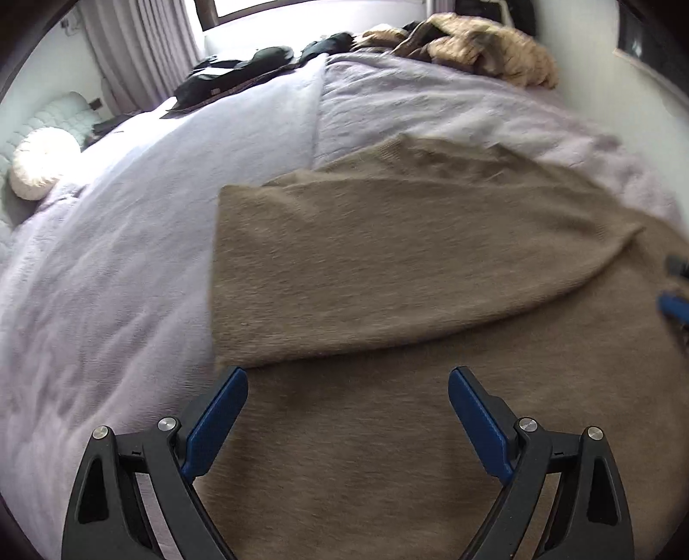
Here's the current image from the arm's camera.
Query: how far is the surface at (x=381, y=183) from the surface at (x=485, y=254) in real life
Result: 9.5cm
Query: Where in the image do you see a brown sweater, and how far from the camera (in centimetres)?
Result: (x=388, y=267), 15.5cm
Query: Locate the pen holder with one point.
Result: I can't spot any pen holder.
